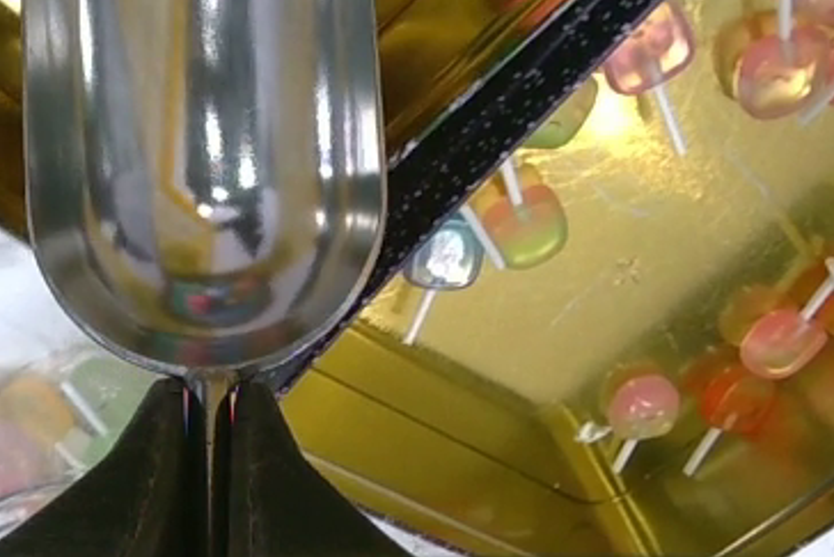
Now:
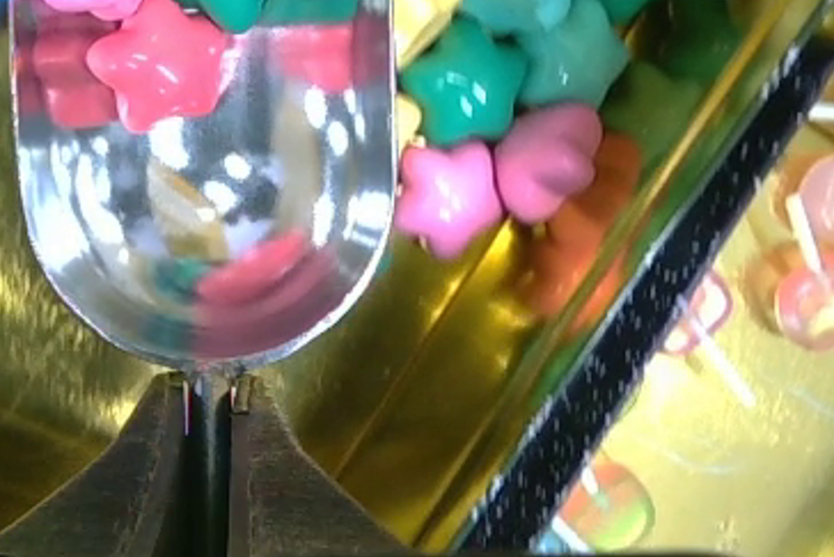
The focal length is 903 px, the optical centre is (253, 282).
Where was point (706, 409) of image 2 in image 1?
[643, 153]
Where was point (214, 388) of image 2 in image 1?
on the gripper
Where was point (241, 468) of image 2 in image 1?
on the gripper
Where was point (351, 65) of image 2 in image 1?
out of view
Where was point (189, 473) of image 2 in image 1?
on the gripper
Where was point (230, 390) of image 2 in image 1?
on the gripper
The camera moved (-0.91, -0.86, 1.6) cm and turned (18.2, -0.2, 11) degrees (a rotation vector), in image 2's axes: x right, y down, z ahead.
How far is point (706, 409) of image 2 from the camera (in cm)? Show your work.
Match in image 1: (643, 153)
Lens distortion: small
With the camera's turn undone = (643, 153) rotated by (-18.2, 0.2, -11) degrees = (640, 368)
Disparity in x = 640 - 706 = -66 px
Pixels from centre = 640 - 253 = 387 px
Depth = (focal length * move right - pixels from centre * move ahead) / disparity = (903 * (-0.91) - 387 * 1.6) / (-66) = (-821.73 - 619.2) / (-66) = -1440.93 / (-66) = 21.8 cm
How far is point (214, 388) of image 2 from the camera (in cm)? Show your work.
Match in image 1: it moves with the camera, so can't triangulate
Estimated depth ~ 13.4 cm
